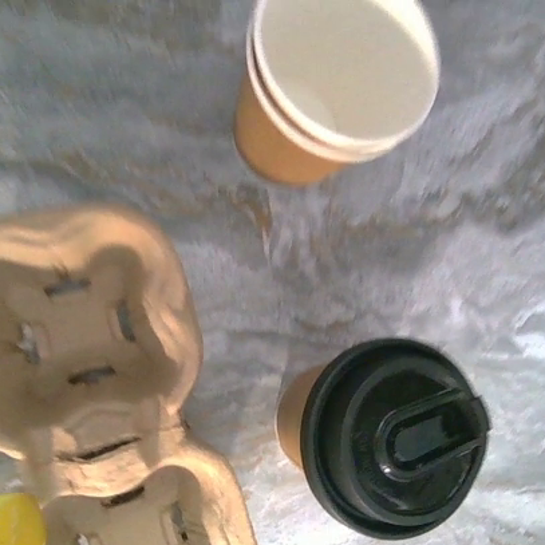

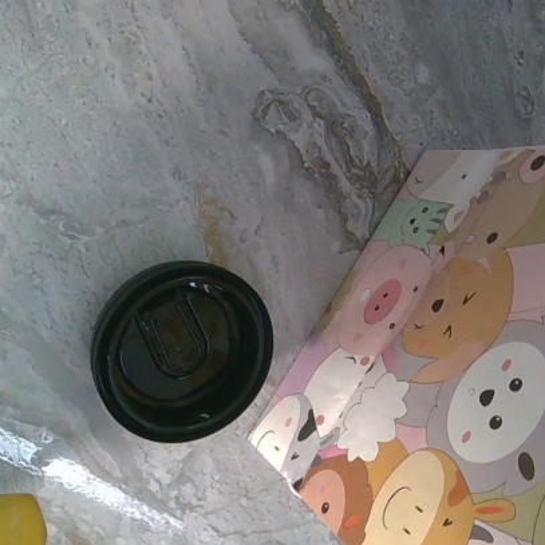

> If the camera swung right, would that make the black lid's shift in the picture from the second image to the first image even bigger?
no
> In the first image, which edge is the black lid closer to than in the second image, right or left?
right
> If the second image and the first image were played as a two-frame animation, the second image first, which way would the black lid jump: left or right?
right
